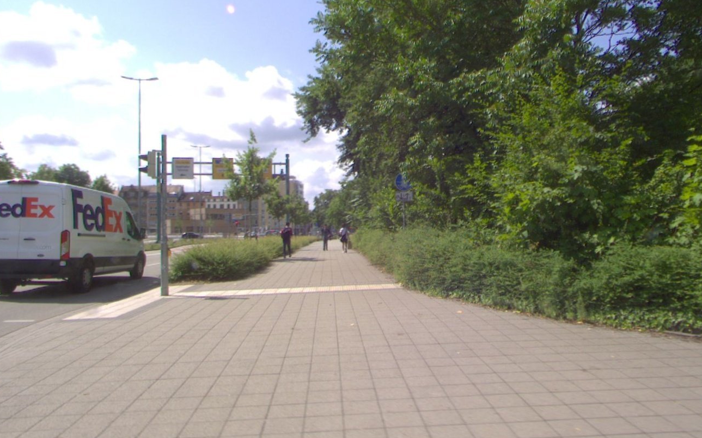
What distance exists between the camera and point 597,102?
9681 mm

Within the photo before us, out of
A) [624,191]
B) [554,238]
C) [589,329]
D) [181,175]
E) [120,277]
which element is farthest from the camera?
[181,175]

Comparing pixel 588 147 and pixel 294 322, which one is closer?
pixel 294 322

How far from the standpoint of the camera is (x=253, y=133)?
82.5 ft

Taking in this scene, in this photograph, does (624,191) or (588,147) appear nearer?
(624,191)

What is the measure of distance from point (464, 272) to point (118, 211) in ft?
33.4

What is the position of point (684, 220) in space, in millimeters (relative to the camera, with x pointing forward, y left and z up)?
(7304, -4605, -14)

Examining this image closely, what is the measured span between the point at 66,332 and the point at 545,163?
757 cm

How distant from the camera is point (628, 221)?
8086 mm

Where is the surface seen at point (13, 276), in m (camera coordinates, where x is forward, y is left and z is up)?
(11.51, 7.18, -1.17)

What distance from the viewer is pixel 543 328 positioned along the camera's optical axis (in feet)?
23.1

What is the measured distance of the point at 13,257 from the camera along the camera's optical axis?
11562 mm

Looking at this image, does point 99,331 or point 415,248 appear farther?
point 415,248

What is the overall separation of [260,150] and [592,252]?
1924 cm

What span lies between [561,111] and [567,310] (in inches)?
143

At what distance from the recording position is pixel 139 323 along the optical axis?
27.7ft

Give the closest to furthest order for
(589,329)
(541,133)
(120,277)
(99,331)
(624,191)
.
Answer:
(589,329)
(99,331)
(624,191)
(541,133)
(120,277)

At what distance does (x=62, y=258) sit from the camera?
1180 centimetres

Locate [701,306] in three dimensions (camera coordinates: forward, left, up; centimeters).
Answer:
(662, -441, -106)

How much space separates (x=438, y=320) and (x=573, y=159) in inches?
137

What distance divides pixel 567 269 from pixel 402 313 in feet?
8.42

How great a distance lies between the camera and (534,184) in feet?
28.7

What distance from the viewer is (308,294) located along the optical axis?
11.3 metres
